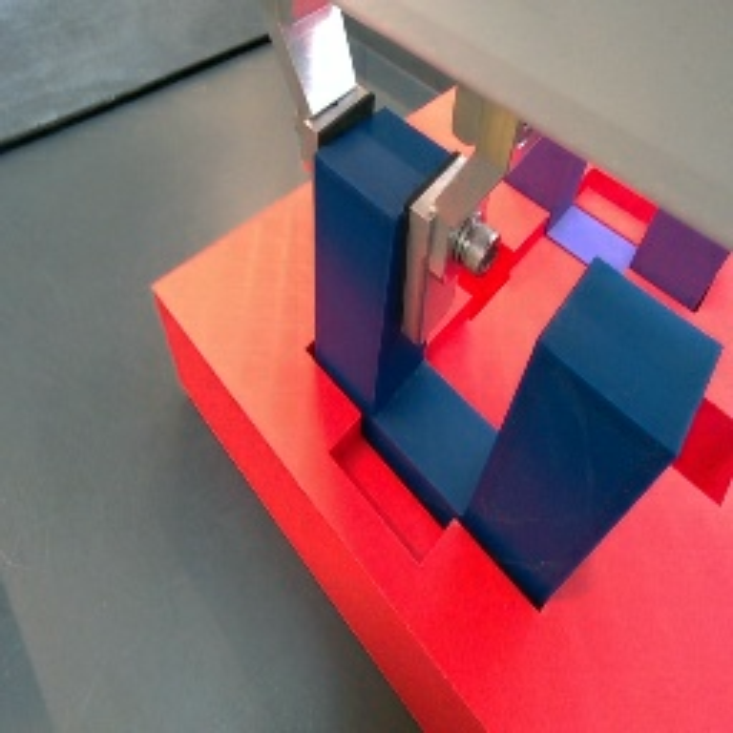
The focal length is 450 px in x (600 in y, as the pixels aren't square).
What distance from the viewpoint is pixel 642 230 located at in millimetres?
238

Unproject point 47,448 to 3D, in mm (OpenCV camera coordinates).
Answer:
(-145, 29, 206)

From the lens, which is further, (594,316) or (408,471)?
(408,471)

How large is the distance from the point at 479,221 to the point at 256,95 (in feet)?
1.036

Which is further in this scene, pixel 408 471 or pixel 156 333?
pixel 156 333

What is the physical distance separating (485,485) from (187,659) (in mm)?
121

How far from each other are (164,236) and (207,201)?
0.117 feet

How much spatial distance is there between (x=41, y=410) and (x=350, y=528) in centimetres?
17.1

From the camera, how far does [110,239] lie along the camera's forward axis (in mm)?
278

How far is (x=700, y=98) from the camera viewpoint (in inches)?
2.17

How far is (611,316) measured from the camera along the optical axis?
102mm

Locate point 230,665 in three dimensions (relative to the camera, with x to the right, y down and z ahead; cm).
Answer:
(-4.8, 8.4, 16.6)

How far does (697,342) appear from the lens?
0.100 metres

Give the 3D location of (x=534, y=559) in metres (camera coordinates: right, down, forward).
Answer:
(0.049, 0.041, 0.124)

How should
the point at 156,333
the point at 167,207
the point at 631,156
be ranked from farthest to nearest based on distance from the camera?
the point at 167,207
the point at 156,333
the point at 631,156

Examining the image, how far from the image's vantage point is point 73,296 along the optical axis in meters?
0.253

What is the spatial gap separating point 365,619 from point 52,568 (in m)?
0.129

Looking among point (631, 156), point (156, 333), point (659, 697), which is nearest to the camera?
point (631, 156)

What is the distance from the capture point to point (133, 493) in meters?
0.197

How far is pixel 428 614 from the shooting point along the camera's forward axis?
0.417 ft

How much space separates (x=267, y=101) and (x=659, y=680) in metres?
0.374

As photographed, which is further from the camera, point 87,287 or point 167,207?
point 167,207

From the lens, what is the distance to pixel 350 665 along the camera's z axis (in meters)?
0.169
